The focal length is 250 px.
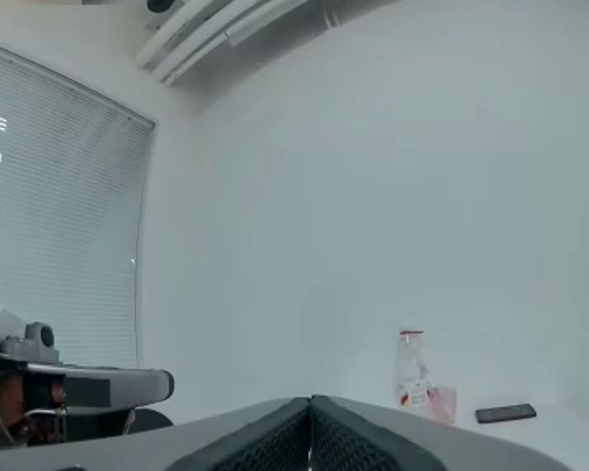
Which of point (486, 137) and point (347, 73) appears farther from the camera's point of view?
point (347, 73)

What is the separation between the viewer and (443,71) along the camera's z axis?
2.732 ft

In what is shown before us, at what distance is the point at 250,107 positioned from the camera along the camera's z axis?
1406 millimetres

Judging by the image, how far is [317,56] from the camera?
123.1cm

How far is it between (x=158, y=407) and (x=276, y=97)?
1.693 metres

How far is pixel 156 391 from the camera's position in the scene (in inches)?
6.26

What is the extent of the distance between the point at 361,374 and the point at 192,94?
2.091 meters

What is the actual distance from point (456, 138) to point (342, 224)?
514 mm

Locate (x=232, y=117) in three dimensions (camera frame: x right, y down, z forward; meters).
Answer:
(-0.384, -0.729, 1.478)

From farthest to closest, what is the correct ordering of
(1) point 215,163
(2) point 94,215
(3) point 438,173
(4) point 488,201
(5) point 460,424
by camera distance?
(1) point 215,163 → (2) point 94,215 → (3) point 438,173 → (4) point 488,201 → (5) point 460,424

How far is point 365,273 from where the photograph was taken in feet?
2.657

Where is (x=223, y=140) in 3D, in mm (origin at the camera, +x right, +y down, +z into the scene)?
(-422, -573, 1457)

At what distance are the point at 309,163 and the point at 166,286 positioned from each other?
0.938 meters

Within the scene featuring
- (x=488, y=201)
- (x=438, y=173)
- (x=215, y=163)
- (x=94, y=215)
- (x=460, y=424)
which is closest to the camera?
(x=460, y=424)

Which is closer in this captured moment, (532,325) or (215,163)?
(532,325)

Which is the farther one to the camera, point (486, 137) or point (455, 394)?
point (486, 137)

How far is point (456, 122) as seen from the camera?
76.3cm

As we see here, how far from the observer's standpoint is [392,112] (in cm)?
90.8

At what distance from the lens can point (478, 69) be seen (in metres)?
0.756

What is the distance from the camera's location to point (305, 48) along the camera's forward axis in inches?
51.30

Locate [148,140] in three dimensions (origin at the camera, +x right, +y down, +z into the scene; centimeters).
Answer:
(-86.8, -58.4, 137.1)

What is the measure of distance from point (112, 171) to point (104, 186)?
97mm

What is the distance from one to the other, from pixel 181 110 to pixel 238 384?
1.752 m
